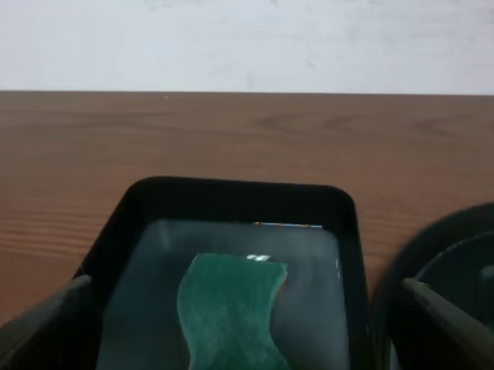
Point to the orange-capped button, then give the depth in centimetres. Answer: Not in the image
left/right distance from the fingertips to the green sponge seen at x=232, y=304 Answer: 0.8 cm to the left
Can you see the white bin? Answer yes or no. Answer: No
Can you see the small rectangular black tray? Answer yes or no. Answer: Yes
